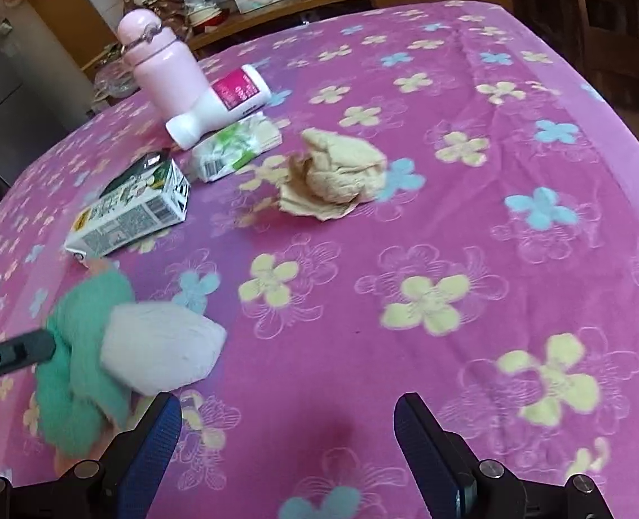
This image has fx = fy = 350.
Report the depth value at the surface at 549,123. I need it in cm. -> 21.4
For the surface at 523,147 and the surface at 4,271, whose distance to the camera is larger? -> surface at 4,271
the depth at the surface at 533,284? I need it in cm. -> 14.7
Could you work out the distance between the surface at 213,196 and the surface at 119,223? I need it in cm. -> 8.0
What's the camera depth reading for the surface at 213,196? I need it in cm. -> 27.0
